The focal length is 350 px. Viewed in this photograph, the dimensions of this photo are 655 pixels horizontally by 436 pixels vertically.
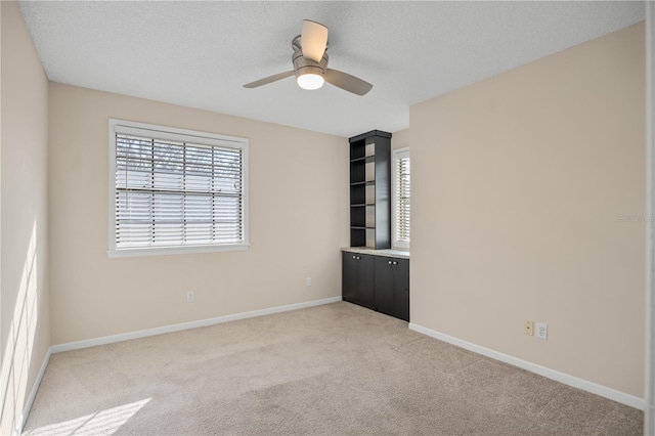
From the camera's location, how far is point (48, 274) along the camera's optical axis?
315 cm

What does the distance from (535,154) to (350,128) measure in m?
2.53

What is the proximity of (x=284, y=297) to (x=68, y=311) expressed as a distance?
2.31 meters

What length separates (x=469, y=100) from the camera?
10.8ft

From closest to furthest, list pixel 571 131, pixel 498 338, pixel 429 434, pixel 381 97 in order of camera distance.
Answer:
pixel 429 434
pixel 571 131
pixel 498 338
pixel 381 97

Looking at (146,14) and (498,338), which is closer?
(146,14)

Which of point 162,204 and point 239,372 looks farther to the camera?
point 162,204

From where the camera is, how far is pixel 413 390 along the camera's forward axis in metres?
2.51

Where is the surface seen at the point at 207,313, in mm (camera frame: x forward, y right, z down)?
(4074, -1383, 1100)

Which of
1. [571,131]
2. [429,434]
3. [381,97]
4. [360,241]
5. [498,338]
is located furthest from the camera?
[360,241]

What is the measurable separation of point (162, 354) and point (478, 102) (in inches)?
144

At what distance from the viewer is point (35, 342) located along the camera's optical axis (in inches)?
101

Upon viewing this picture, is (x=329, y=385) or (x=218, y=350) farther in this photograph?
(x=218, y=350)

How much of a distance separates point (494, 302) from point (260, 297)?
2.71 m

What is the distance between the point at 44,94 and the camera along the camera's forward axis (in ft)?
9.81

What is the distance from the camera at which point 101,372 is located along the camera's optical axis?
283 cm

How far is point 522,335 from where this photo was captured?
2887mm

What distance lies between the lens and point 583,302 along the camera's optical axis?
254cm

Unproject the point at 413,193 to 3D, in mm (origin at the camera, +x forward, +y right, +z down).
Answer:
(3861, 943, -262)

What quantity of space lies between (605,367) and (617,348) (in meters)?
0.17

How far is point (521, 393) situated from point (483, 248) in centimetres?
120

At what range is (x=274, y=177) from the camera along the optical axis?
460 centimetres

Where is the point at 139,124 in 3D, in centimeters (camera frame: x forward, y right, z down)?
(362, -192, -96)
